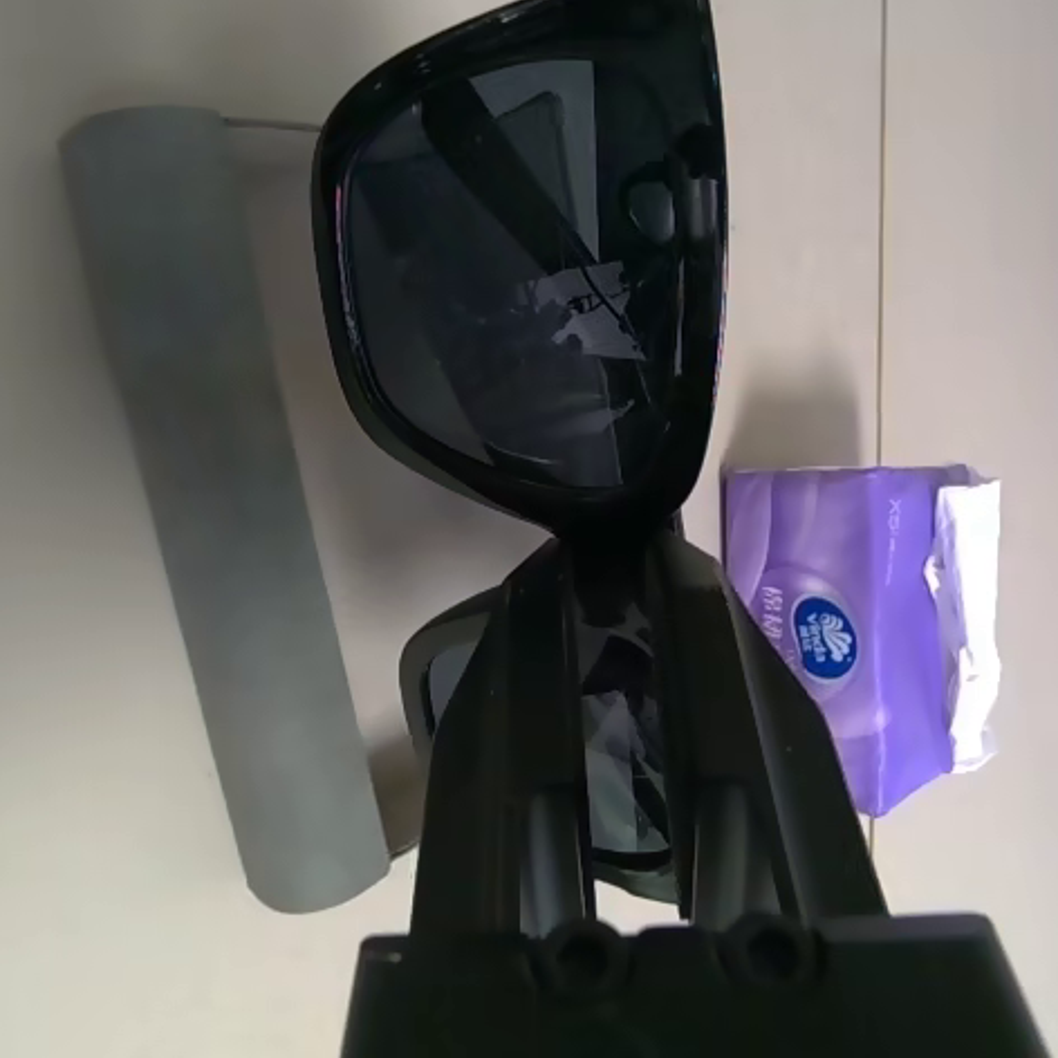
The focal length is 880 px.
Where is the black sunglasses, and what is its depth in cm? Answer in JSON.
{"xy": [523, 272], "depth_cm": 10.8}
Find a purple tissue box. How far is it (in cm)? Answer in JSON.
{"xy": [812, 597], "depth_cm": 30.6}
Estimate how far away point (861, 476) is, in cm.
29.4
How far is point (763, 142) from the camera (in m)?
0.364
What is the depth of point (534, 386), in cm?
11.3
